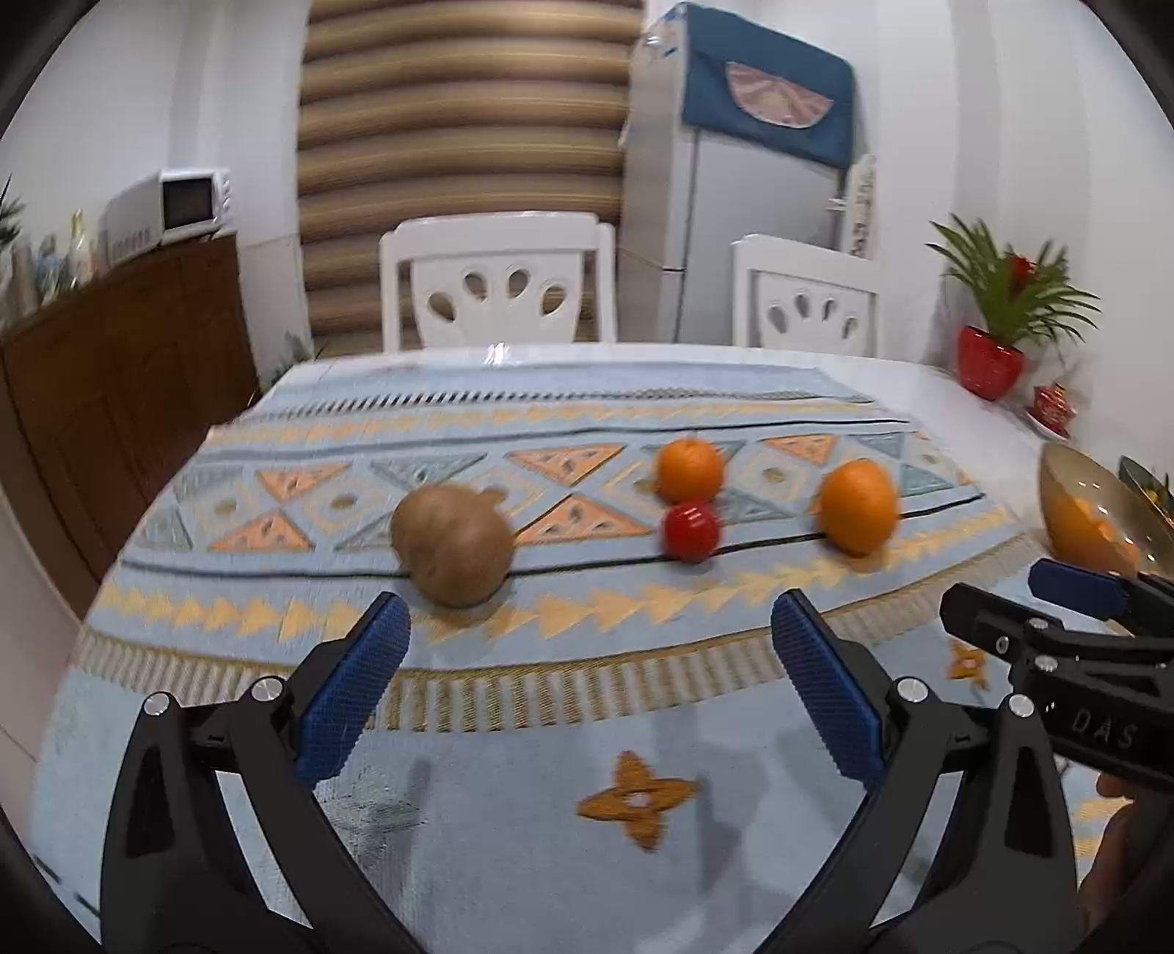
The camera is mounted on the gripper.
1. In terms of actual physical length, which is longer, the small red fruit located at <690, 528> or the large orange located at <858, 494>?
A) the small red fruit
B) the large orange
B
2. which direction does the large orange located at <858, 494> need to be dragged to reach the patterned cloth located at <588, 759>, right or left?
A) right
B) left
B
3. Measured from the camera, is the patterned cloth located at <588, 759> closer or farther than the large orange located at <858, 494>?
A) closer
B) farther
A
